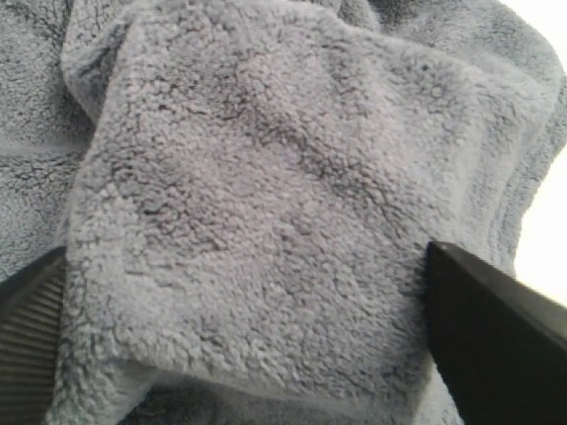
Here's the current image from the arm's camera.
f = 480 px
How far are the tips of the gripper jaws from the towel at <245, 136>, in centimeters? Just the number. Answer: 4.0
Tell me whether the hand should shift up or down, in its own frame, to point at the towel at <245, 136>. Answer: up
